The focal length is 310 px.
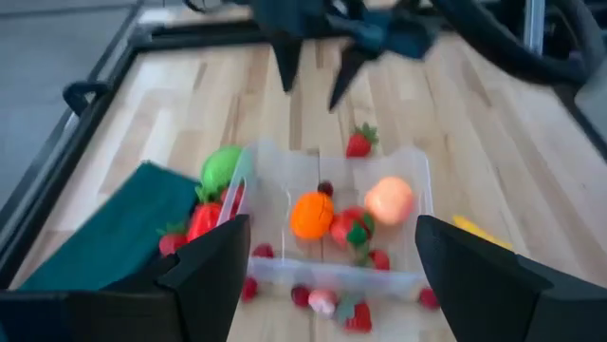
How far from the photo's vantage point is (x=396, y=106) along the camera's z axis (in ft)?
1.56

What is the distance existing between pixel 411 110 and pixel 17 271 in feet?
1.82

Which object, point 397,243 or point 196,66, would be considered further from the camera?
point 196,66

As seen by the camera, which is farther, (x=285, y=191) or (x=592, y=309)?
(x=285, y=191)

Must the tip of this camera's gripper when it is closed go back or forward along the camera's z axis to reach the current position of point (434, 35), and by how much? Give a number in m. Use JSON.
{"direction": "forward", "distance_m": 0.106}

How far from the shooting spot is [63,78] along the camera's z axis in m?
2.08

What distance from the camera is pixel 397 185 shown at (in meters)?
0.33

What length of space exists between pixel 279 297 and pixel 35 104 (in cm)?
239.9

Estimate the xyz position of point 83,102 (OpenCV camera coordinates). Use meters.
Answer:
(-0.382, -0.123, 0.523)

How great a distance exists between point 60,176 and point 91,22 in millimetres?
2854

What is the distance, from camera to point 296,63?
0.31 m

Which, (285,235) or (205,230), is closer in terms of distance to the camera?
(205,230)

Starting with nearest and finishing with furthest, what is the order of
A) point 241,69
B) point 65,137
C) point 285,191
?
1. point 285,191
2. point 65,137
3. point 241,69

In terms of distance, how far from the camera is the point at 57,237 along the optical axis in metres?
0.38

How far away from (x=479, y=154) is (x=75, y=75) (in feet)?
8.41

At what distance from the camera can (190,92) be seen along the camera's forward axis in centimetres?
53.3

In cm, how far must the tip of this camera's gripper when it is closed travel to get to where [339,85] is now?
19.3

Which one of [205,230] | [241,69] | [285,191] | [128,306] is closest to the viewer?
[128,306]

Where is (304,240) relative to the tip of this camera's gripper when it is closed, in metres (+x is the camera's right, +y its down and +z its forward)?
(-0.012, 0.058, 0.246)

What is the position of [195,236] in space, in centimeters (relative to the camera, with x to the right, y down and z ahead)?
(-11.4, 6.4, 31.7)

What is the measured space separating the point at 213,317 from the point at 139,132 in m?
0.48

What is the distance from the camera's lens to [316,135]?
452mm

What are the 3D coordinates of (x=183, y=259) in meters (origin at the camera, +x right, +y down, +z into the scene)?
(-0.028, 0.020, 0.071)

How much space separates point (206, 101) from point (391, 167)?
0.32m

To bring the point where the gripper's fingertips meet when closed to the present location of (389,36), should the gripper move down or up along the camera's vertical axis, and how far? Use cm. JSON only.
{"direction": "up", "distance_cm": 11.5}

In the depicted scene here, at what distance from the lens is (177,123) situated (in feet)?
1.61

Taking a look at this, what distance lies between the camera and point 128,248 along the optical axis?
1.171ft
